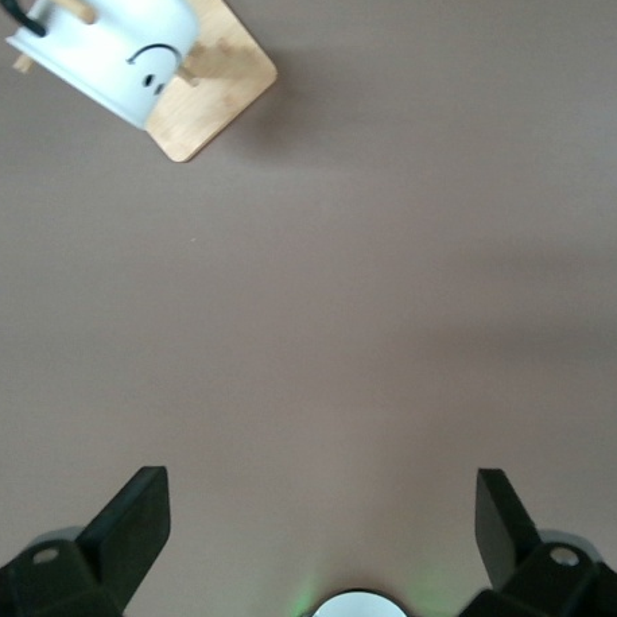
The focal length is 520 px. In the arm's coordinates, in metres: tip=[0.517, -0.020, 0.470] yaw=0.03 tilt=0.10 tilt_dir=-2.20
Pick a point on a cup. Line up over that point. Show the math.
Cup: pixel (119, 58)
Going straight down, the gripper lands at: (372, 284)
Offset right in the image: about -0.148 m
Offset up in the image: about 0.187 m
Image right, in the arm's axes = (cos(yaw), sin(yaw)) = (cos(0.03), sin(0.03)) = (1.000, 0.030)
Image up, in the arm's axes = (-sin(yaw), cos(yaw)) = (-0.030, 1.000)
Move = offset right * image right + offset up * image up = -0.148 * (1.000, 0.030) + 0.187 * (-0.030, 1.000) = (-0.154, 0.183) m
Target = tip + move = (0.517, -0.020) + (-0.154, 0.183) = (0.363, 0.163) m
Length of the move = sqrt((-0.154)^2 + 0.183^2) = 0.239 m
Lined up before the move (within 0.02 m)? 0.239 >= 0.02, so no
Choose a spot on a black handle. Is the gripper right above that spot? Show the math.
Black handle: pixel (18, 14)
Going straight down, the gripper lands at: (372, 284)
Offset right in the image: about -0.193 m
Offset up in the image: about 0.205 m
Image right, in the arm's axes = (cos(yaw), sin(yaw)) = (cos(0.03), sin(0.03)) = (1.000, 0.030)
Image up, in the arm's axes = (-sin(yaw), cos(yaw)) = (-0.030, 1.000)
Move = offset right * image right + offset up * image up = -0.193 * (1.000, 0.030) + 0.205 * (-0.030, 1.000) = (-0.199, 0.199) m
Target = tip + move = (0.517, -0.020) + (-0.199, 0.199) = (0.318, 0.179) m
Length of the move = sqrt((-0.199)^2 + 0.199^2) = 0.281 m
Lined up (within 0.02 m)? 0.281 >= 0.02, so no
